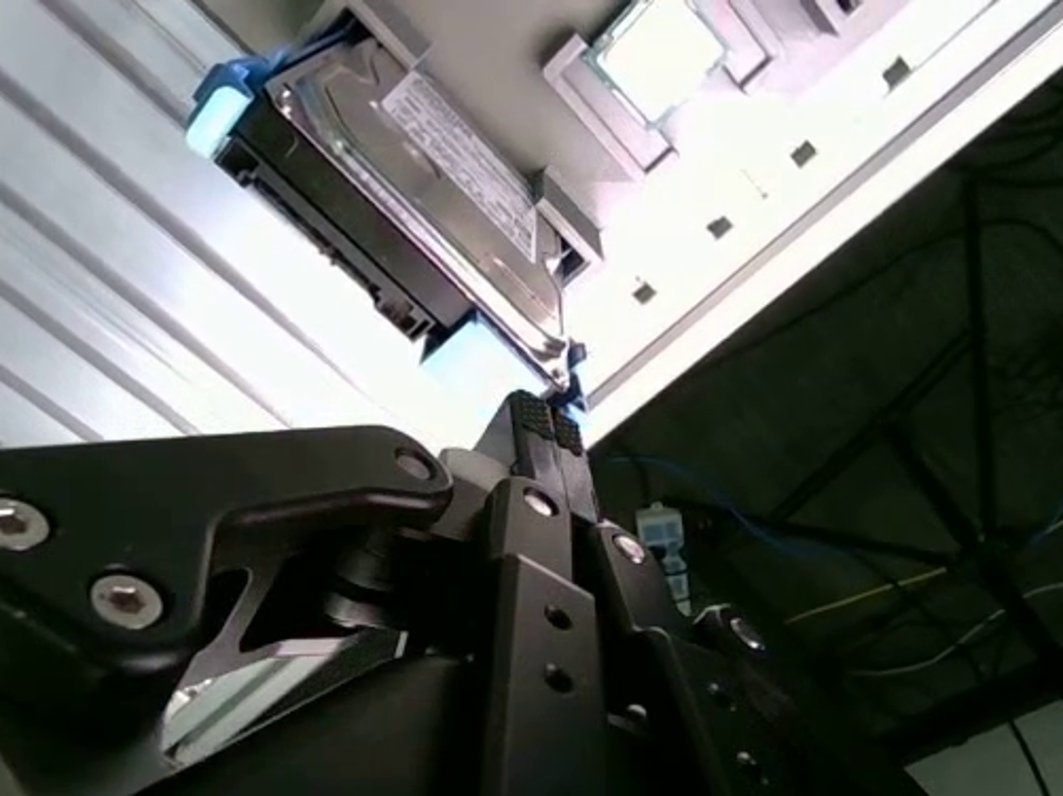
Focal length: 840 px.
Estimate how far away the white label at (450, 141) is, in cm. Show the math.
Actual size ≈ 6.1 cm
Endpoints: (396, 87), (535, 226)
Size in pixels = √((535 - 396)² + (226 - 87)²) = 197 px
Depth = focal length × actual size / size in pixels = 840 × 6.1 / 197 = 26.0 cm
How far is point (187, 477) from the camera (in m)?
0.088
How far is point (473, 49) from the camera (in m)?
0.302
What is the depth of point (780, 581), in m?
1.444
